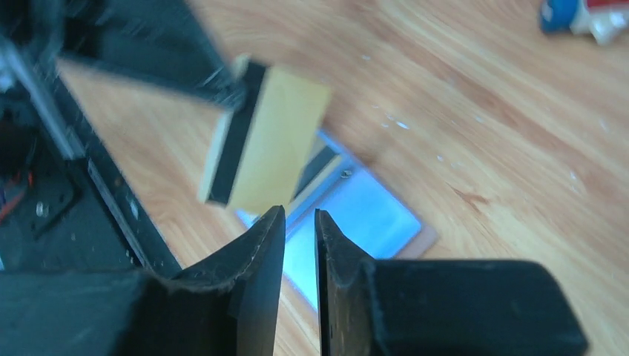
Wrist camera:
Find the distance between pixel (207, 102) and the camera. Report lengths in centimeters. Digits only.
16.1

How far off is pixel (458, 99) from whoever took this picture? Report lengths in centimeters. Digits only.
24.0

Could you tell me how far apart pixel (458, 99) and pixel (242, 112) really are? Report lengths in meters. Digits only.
0.166

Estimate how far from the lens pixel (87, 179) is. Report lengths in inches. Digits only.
12.7

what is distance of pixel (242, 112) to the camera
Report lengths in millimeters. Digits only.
170

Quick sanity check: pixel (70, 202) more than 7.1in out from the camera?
Yes.

